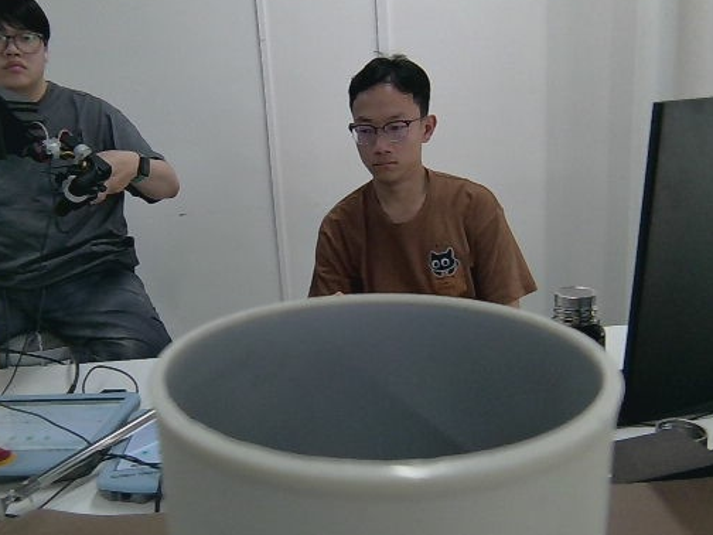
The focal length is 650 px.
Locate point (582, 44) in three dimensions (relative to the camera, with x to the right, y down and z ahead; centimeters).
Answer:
(81.1, -80.3, 240.3)

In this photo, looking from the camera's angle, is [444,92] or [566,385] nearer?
[566,385]

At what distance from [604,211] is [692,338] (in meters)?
1.990

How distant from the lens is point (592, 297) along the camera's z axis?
0.799 meters

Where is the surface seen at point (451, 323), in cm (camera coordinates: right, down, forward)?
(2.2, 1.3, 15.4)

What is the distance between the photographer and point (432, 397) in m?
0.157

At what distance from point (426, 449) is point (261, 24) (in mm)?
2371

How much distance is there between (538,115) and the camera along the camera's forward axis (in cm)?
246.4

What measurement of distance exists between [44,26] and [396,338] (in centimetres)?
183.1

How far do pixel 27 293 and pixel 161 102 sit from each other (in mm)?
1048

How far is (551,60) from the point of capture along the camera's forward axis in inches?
95.11

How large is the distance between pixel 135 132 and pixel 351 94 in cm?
61.7

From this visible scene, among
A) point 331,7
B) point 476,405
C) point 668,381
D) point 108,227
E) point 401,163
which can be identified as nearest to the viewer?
point 476,405

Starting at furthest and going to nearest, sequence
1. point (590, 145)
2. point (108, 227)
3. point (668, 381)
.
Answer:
point (590, 145) → point (108, 227) → point (668, 381)

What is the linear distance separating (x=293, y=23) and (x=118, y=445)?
5.949 feet

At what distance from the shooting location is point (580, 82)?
243.7 centimetres

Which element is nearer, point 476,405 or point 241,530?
point 241,530

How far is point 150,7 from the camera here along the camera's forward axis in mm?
2286

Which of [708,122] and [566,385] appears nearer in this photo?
[566,385]

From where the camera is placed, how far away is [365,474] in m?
0.082

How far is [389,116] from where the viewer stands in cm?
144.0

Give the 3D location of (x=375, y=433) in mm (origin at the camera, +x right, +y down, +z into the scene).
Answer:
(5, 41, 161)

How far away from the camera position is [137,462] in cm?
85.4
